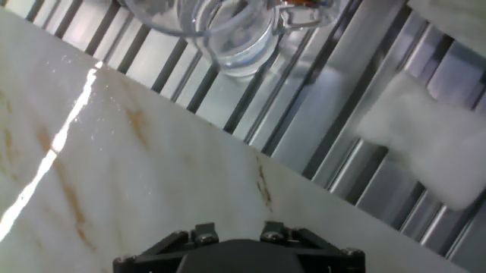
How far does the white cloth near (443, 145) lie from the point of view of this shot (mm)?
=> About 251 mm.
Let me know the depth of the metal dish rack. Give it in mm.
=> About 295 mm.
